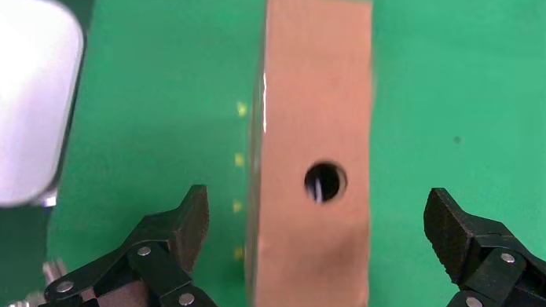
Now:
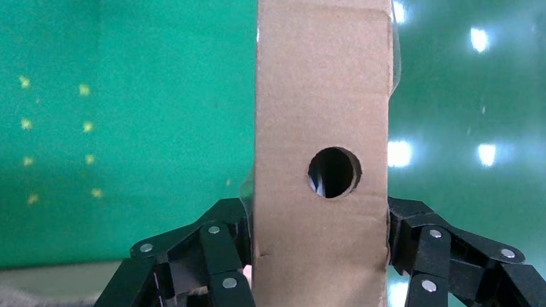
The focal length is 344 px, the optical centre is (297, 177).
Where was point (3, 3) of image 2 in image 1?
[225, 30]
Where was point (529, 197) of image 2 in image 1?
out of view
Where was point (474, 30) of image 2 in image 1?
out of view
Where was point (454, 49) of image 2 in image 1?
out of view
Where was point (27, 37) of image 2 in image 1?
[245, 66]
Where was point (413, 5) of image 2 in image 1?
out of view
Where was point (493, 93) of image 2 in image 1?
out of view
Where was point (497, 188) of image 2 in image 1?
out of view
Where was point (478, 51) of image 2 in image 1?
out of view
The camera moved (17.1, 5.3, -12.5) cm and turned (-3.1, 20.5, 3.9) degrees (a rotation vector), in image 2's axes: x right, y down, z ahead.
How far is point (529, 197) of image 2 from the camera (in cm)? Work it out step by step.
Same point in image 1: out of view, so can't triangulate
Depth by eye ≈ 84.9 cm
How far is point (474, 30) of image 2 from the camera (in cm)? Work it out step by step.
Same point in image 1: out of view, so can't triangulate
Depth by eye ≈ 81.3 cm
